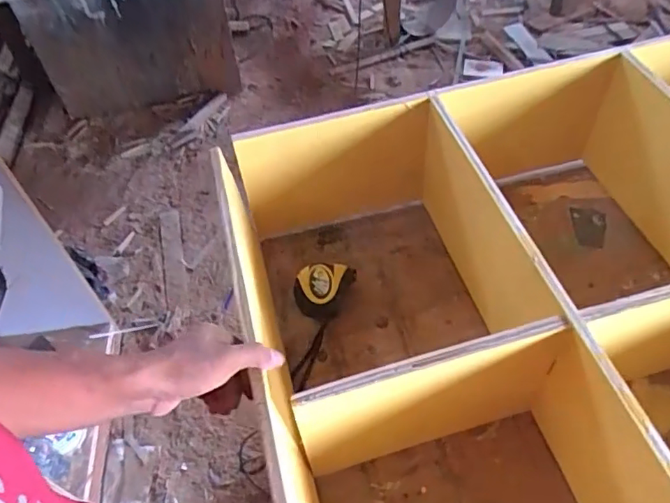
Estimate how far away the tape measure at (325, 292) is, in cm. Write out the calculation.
Edges: (295, 280), (355, 280)
Physical size ≈ 8.8 cm
Size in pixels = 355 - 295 = 60 px
Focal length ≈ 540 px
Distance = focal length × physical size / size in pixels = 540 × 8.8 / 60 = 79.2 cm
